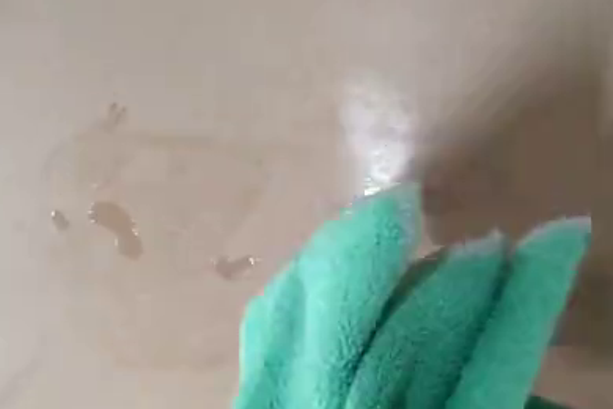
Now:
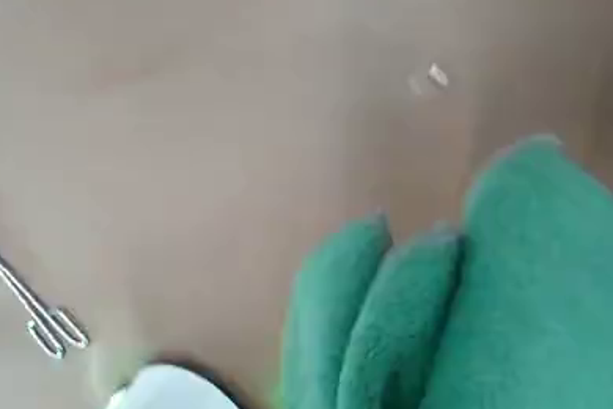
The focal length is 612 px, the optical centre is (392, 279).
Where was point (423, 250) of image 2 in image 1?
moved
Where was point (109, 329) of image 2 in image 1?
out of view
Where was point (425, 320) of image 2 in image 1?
moved
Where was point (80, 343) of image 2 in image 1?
out of view
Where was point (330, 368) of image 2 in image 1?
moved
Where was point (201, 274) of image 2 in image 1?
out of view
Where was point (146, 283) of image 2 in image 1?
out of view
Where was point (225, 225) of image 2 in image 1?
out of view
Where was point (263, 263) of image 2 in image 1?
out of view
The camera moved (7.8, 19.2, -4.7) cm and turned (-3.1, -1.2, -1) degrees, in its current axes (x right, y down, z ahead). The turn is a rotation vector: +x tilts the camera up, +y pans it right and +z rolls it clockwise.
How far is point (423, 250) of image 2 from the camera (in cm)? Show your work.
Match in image 1: it moved, so can't triangulate
Estimated depth ~ 19.2 cm
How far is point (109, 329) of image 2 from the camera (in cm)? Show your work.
Match in image 1: out of view, so can't triangulate
Estimated depth ~ 60.9 cm
